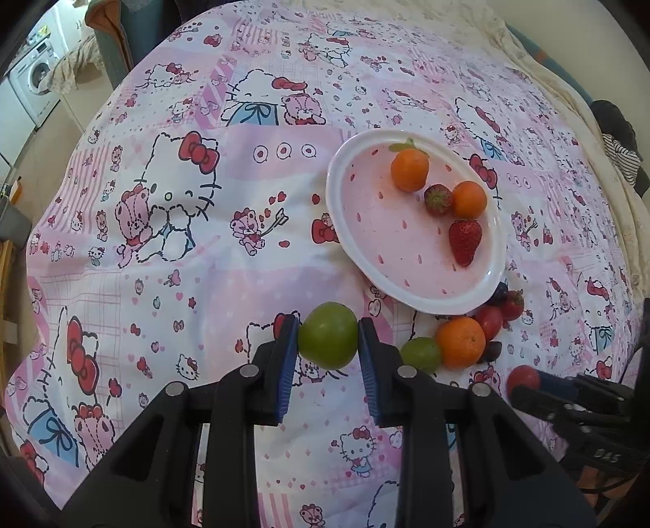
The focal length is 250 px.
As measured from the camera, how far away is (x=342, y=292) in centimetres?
18.5

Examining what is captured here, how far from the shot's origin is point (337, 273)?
18.6cm

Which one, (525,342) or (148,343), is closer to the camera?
(148,343)

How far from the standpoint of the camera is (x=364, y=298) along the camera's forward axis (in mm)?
188

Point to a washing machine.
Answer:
(35, 80)

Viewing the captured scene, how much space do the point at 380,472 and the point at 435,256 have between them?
7.62 inches

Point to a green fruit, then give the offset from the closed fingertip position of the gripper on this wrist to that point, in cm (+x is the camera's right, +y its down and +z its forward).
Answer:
[329,335], offset (0.1, -0.2, -2.4)

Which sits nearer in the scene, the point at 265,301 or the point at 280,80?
the point at 265,301

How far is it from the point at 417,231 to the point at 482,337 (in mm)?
116

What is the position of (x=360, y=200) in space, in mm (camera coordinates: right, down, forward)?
(31, -55, 226)

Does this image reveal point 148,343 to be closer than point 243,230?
Yes

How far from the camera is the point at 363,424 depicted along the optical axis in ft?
0.485

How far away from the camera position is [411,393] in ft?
0.220

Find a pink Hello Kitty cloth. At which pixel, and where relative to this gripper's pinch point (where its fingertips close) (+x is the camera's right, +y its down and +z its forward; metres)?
(182,204), offset (-0.120, -0.082, 0.050)

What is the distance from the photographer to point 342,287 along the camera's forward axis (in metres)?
0.185

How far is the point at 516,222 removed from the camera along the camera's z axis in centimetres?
25.4

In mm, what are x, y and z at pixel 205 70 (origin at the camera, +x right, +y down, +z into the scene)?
(-150, -236, 216)

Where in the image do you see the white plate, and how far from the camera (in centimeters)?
(344, 219), 20.1 centimeters

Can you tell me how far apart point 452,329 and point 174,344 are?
206 millimetres

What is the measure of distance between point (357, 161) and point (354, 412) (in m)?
0.217

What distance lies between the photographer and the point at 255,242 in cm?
19.3
